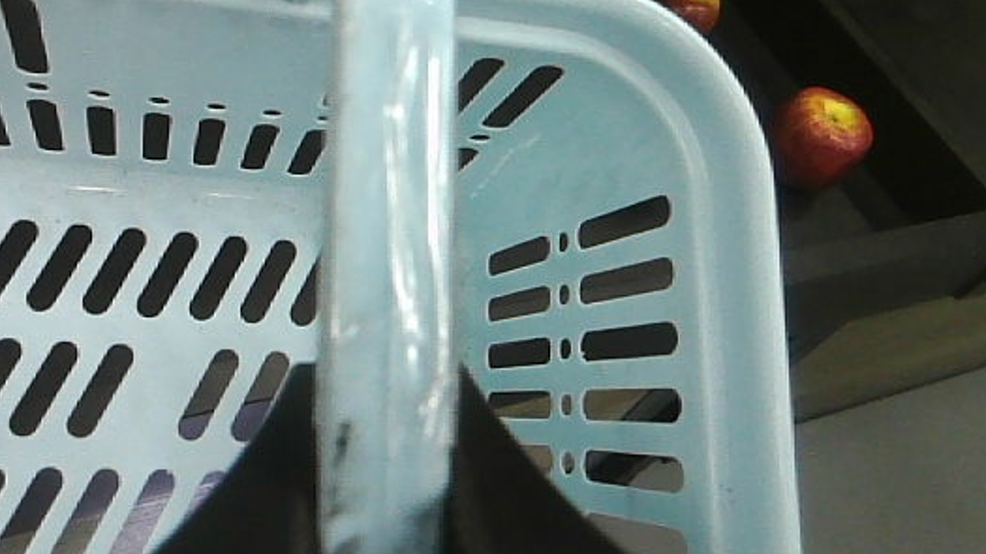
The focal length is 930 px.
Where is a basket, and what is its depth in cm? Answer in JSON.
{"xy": [70, 211], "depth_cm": 32.0}
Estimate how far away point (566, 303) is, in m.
0.27
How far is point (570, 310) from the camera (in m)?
0.26
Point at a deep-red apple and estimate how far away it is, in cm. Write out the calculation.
Position in the image: (821, 134)
Edge pixels: (781, 105), (847, 171)
Apparent size = √((847 − 781)² + (171 − 105)²) = 93 px
Physical size ≈ 7.3 cm
Depth = focal length × physical size / apparent size = 930 × 7.3 / 93 = 73.0 cm
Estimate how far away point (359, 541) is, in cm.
8.9
